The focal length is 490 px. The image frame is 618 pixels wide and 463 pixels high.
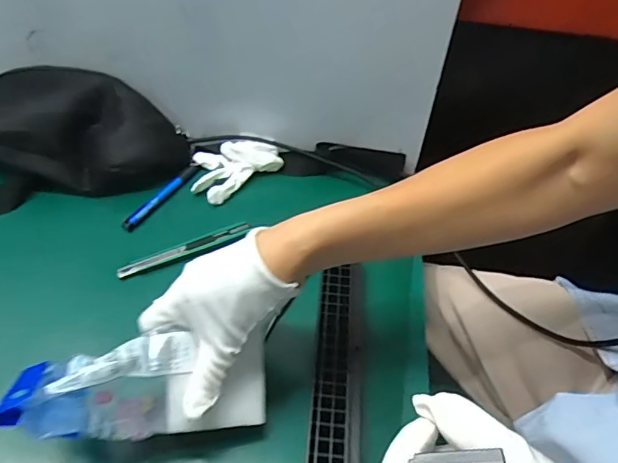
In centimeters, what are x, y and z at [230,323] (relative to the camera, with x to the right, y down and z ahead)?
(-5.3, 6.2, 32.7)

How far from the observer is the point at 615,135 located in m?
0.301

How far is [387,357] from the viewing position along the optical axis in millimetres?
424

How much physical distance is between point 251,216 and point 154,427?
280mm

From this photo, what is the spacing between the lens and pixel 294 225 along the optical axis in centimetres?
32.7

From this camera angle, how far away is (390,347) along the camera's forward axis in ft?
1.421

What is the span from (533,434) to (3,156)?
584 millimetres

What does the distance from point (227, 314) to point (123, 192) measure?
11.66 inches

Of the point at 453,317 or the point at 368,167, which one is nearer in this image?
the point at 453,317

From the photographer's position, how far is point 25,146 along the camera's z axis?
525 mm

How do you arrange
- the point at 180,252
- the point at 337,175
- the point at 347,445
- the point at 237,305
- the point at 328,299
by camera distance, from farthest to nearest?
1. the point at 337,175
2. the point at 180,252
3. the point at 328,299
4. the point at 347,445
5. the point at 237,305

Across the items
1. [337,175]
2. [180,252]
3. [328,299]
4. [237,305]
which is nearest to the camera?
[237,305]

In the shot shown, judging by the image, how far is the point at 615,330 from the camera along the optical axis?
0.441 m

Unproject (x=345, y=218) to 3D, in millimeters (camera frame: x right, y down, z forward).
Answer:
(24, -8, 321)

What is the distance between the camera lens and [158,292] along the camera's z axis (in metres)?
0.487

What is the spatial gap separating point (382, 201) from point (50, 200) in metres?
0.393

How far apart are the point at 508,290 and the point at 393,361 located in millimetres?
187

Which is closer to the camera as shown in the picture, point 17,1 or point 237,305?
point 237,305

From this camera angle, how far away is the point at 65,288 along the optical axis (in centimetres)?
48.2

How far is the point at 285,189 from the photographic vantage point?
0.591 metres

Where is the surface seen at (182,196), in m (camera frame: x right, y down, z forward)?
(-0.144, -0.039, 0.553)

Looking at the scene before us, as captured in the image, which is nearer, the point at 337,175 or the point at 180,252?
the point at 180,252

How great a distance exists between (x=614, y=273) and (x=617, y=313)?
14.1cm
